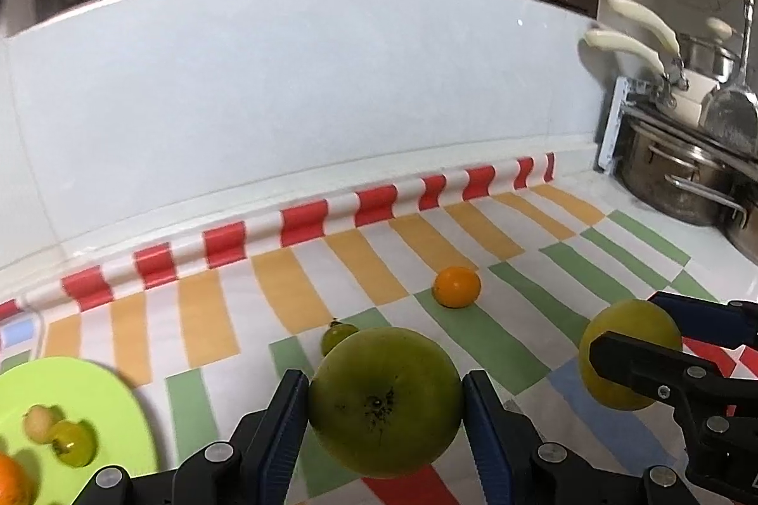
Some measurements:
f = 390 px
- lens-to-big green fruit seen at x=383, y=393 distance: 107 millimetres.
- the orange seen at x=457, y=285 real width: 36 millimetres.
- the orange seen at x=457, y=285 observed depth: 285 millimetres.
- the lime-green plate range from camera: 197 millimetres.
